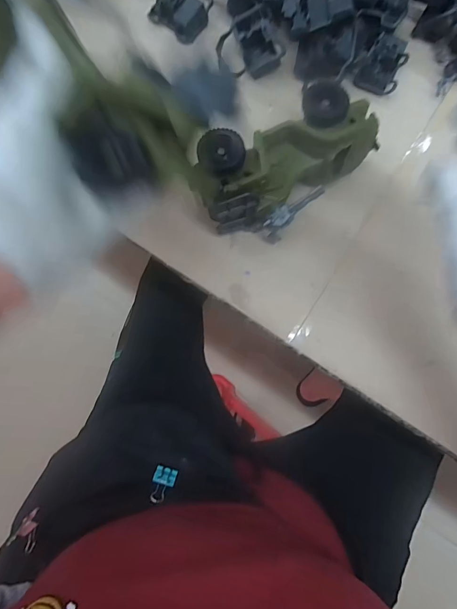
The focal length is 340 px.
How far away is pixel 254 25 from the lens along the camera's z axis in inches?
14.59

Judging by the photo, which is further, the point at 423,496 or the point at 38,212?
the point at 423,496

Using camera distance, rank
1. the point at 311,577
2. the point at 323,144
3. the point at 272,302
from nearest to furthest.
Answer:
the point at 311,577 < the point at 323,144 < the point at 272,302

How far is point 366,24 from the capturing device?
36.4 centimetres

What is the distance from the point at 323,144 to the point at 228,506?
0.34 metres

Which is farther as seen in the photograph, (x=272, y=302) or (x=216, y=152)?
(x=272, y=302)

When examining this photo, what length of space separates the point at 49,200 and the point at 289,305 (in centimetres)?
24.2

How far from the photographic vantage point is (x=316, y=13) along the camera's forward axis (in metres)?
0.33

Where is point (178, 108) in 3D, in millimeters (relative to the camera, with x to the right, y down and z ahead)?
(-26, -107, 177)

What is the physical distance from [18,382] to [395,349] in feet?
1.29

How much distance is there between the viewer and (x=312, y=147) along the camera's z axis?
304mm

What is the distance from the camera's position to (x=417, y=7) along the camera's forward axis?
388 millimetres

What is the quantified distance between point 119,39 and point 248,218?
0.39 meters

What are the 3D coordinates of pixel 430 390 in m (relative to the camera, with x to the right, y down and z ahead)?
(0.208, 0.086, 0.345)

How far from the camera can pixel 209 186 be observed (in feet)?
1.02

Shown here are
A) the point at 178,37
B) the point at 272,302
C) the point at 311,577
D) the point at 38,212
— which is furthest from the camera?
the point at 178,37

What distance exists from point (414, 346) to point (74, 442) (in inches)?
14.87

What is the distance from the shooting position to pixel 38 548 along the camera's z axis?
0.31 metres

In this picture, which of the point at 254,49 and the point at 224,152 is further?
the point at 254,49

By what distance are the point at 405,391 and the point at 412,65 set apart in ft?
1.31

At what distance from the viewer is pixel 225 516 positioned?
295mm

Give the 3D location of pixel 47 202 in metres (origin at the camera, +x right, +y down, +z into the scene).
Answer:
(-0.097, -0.056, 0.185)

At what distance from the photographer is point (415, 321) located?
0.34 m
